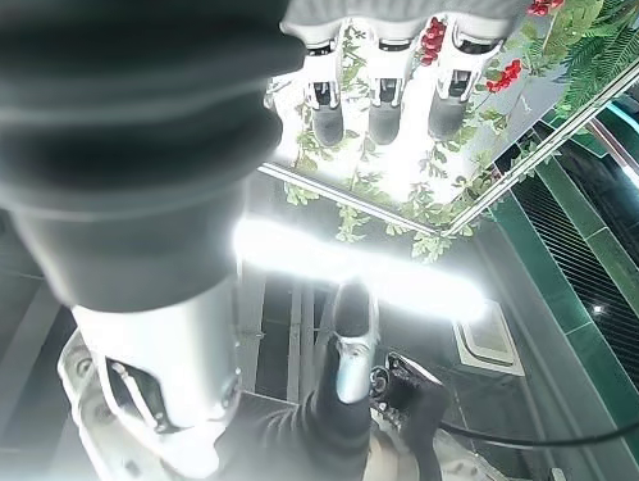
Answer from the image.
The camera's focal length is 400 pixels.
From the lens, the point at (101, 394) is about 21.1 cm away.
Seen from the camera, of the point at (197, 326) and the point at (356, 476) the further one is the point at (356, 476).
Looking at the point at (191, 398) and the point at (236, 118), the one further back is the point at (191, 398).
The segment joining the point at (224, 345) and the point at (197, 326) has a length of 1.3 cm.
The point at (201, 393) sits 9.4 cm from the camera.
